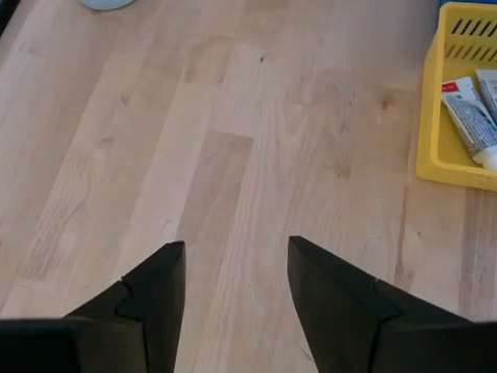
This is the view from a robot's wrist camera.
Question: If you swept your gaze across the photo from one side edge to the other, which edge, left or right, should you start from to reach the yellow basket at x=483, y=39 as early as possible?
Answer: right

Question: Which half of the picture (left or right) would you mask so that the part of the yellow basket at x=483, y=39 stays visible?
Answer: left

